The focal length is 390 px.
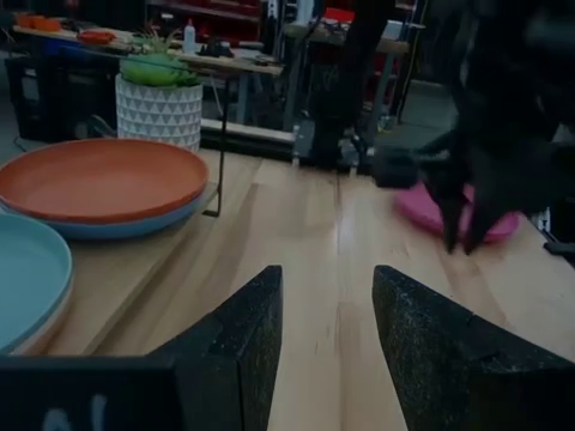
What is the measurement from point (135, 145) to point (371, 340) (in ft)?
1.238

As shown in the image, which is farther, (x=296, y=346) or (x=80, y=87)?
(x=80, y=87)

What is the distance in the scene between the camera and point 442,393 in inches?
2.63

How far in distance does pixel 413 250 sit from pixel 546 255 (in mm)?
213

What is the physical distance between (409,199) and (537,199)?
1.193ft

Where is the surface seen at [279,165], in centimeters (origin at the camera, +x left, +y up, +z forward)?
(1.3, 8.8, 69.1)

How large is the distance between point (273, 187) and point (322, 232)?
14.2 cm

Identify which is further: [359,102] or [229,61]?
[229,61]

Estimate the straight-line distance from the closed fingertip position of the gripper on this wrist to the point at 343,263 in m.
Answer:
0.337

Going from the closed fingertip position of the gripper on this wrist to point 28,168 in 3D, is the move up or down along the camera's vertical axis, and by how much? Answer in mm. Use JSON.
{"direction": "up", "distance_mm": 70}

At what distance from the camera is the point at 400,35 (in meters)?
2.588

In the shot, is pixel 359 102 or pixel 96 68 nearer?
pixel 359 102

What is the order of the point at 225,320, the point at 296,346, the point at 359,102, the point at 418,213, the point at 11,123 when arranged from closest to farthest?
the point at 225,320 → the point at 296,346 → the point at 418,213 → the point at 359,102 → the point at 11,123

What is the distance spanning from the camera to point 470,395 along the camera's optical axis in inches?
2.30

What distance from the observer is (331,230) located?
20.00 inches

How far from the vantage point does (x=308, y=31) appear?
7.549ft

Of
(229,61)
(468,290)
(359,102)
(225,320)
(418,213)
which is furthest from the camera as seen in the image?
(229,61)

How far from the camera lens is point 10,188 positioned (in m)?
0.389

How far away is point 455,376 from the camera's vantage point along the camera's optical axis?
0.062 meters

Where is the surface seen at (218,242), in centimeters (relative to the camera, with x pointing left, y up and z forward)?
(7.9, -3.1, 45.1)

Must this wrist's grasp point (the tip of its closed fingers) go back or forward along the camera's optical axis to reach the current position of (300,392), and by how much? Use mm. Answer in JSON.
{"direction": "forward", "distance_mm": 172}

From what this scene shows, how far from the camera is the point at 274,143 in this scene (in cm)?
75.8

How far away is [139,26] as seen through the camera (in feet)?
10.759

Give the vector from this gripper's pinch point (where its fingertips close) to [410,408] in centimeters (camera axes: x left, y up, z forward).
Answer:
(-1.3, -2.2, -2.7)

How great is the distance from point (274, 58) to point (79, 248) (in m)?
2.655

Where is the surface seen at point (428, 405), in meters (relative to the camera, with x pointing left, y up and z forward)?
(-0.027, -0.037, 0.073)

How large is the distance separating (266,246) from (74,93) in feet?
8.903
